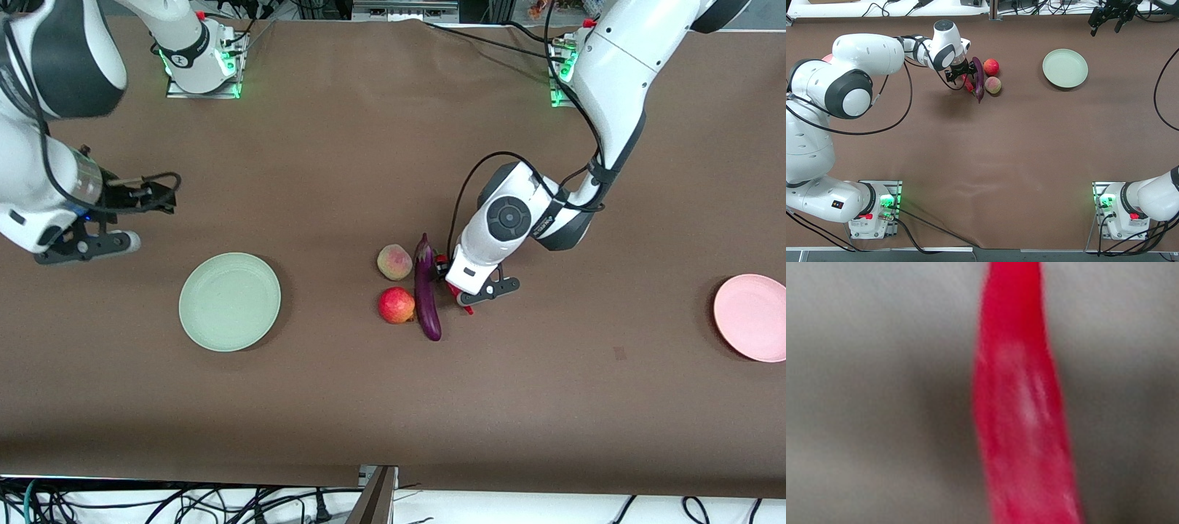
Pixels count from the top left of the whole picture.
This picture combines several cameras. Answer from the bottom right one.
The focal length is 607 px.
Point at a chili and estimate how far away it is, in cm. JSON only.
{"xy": [1034, 501], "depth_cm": 16.2}
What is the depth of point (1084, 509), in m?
0.171
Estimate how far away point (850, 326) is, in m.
0.155
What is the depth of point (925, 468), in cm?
16.5
